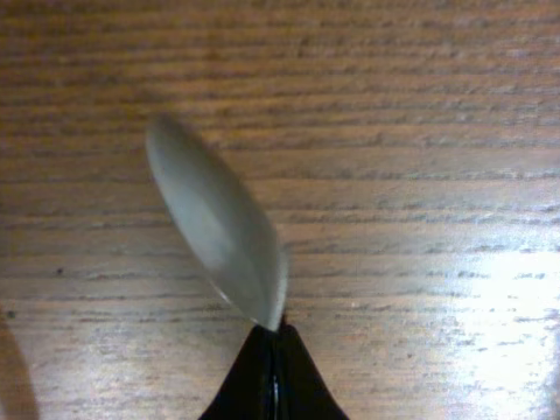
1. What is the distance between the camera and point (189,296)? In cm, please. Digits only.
9.3
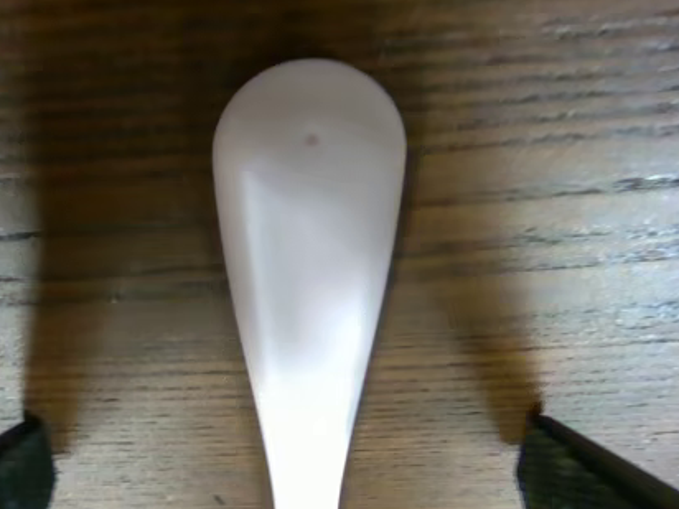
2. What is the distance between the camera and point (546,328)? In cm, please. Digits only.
8.6
